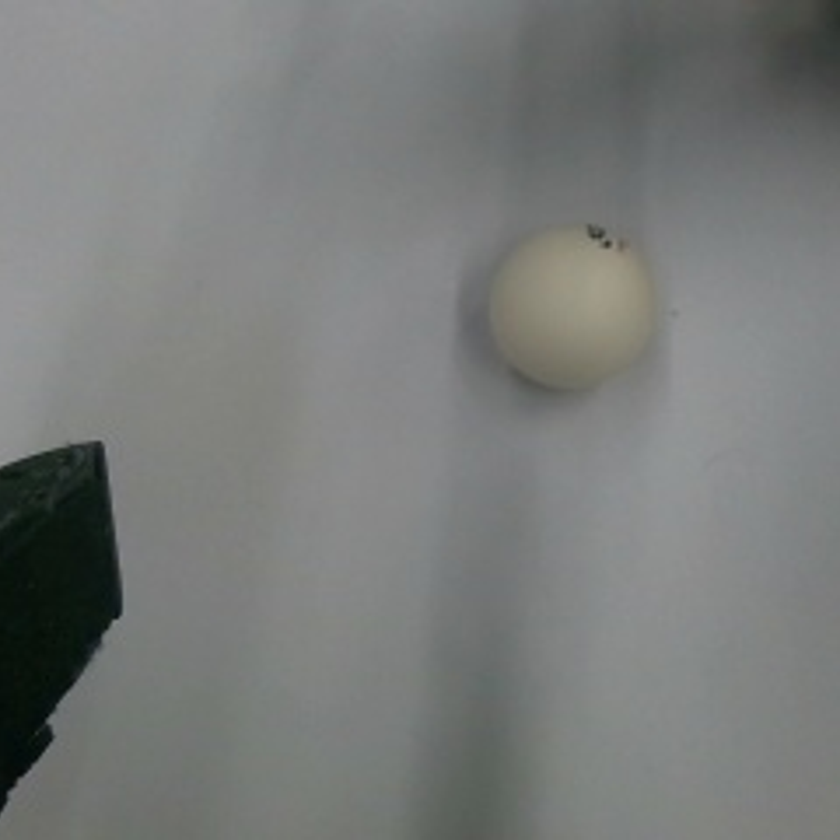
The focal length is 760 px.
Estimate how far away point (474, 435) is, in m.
0.202
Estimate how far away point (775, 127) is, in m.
0.233
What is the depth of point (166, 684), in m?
0.182
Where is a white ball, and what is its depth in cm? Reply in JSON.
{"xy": [572, 288], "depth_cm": 17.4}
